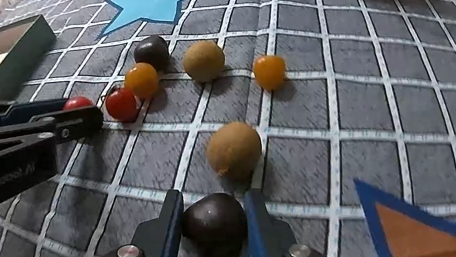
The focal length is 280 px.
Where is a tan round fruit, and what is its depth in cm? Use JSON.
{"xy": [235, 146], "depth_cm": 12.5}
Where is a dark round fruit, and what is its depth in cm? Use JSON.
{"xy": [150, 50], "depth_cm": 18.5}
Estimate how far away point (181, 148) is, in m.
0.156
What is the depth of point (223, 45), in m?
0.202
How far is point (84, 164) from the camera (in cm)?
16.4
